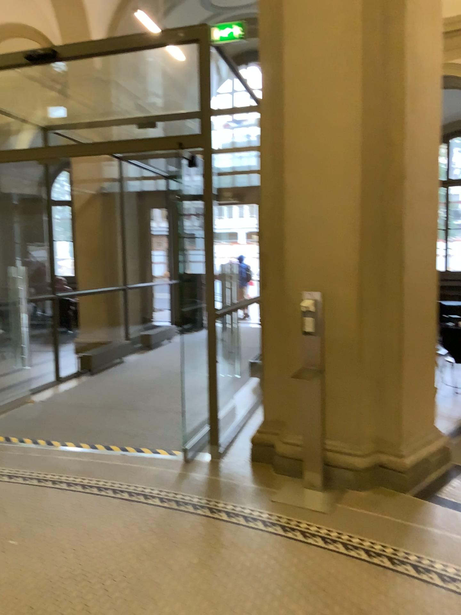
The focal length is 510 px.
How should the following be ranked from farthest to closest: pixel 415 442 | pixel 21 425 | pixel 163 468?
pixel 21 425 → pixel 163 468 → pixel 415 442

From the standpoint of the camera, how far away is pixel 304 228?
11.8 ft

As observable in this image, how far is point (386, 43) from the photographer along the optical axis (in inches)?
132

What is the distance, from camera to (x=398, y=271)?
134 inches

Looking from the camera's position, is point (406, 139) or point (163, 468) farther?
point (163, 468)

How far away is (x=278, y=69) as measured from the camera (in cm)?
360

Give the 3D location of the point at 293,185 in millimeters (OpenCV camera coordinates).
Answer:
(433, -849, 3605)

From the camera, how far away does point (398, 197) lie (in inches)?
132

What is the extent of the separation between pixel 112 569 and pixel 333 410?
1765 millimetres

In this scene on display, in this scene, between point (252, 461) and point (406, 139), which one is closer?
point (406, 139)

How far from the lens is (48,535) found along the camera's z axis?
294 centimetres

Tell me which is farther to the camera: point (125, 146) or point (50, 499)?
point (125, 146)

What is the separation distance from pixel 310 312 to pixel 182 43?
225 centimetres

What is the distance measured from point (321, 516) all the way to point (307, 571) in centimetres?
57

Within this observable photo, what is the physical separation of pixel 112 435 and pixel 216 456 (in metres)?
1.15

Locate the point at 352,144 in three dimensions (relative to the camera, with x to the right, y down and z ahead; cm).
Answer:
(80, -107, 338)

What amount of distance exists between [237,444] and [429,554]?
6.08 ft

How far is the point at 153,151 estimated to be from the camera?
4043mm

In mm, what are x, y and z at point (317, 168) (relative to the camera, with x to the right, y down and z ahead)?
(585, -941, 3504)

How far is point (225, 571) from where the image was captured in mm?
2562

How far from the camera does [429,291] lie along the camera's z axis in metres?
3.66

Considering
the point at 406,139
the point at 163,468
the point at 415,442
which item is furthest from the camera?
the point at 163,468

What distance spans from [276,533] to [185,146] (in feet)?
9.30
